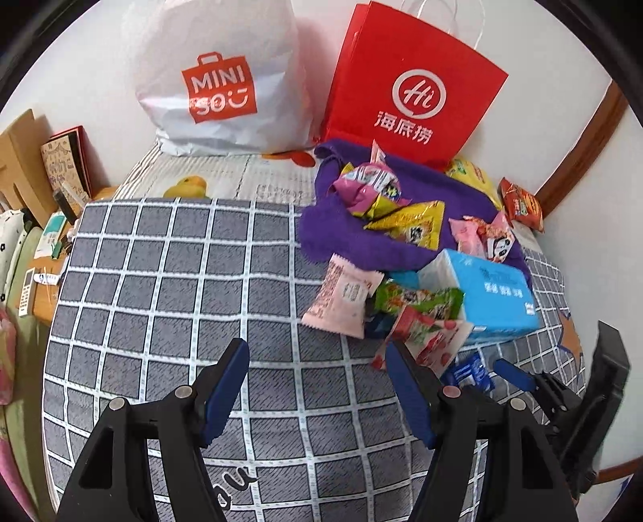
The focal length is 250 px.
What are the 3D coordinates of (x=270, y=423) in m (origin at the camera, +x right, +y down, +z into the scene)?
(-0.034, 0.106, 0.158)

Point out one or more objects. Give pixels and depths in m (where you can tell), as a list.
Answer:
- white plastic bag (217, 76)
- red paper bag (414, 84): 0.249 m

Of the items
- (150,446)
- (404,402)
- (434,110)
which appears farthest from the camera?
(434,110)

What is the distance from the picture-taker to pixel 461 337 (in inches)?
7.15

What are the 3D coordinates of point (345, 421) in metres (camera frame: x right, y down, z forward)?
(0.023, 0.111, 0.171)

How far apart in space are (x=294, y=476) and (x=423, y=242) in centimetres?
26.1

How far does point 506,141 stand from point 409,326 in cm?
56.9

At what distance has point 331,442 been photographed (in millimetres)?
158

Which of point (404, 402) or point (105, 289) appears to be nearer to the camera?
point (404, 402)

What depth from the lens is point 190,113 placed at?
0.778ft

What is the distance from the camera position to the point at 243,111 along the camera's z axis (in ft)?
0.82

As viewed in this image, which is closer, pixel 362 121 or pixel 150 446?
pixel 150 446

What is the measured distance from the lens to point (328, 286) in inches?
8.66

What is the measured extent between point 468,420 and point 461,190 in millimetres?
449

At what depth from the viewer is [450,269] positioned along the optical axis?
0.21m

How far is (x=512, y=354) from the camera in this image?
0.796 feet

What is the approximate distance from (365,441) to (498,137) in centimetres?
64.1

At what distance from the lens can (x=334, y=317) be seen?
8.00 inches
